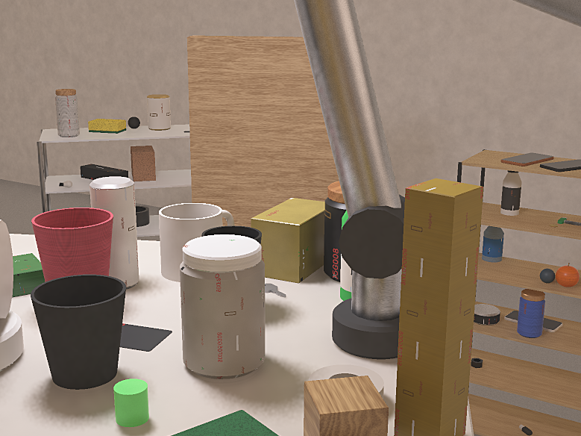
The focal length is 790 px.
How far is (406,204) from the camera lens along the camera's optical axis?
596 mm

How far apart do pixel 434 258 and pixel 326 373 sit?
0.187m

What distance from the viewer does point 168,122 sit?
2582 millimetres

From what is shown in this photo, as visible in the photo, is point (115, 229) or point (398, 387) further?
point (115, 229)

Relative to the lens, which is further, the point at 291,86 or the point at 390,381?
the point at 291,86

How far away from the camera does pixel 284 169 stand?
2.310 meters

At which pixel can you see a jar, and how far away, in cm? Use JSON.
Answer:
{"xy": [222, 306], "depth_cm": 72.2}

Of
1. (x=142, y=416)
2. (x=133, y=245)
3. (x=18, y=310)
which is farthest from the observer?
(x=133, y=245)

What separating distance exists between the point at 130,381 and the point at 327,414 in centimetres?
19.1

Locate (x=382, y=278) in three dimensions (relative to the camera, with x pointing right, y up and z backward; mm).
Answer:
(90, -59, -771)

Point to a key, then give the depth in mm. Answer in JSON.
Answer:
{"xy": [273, 290], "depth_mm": 968}

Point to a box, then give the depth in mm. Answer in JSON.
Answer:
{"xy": [291, 239], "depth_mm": 986}

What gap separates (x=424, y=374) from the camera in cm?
61.7

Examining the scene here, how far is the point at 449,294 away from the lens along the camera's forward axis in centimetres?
58.8

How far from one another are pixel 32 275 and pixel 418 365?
20.97 inches

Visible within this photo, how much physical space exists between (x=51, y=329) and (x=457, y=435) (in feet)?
1.197

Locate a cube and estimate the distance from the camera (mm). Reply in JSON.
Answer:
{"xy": [344, 411], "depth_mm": 586}

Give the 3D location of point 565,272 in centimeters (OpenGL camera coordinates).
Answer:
(72.3, -14.2, -206.9)

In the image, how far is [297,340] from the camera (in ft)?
2.737

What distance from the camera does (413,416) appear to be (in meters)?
0.633

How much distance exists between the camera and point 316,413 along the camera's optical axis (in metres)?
0.593
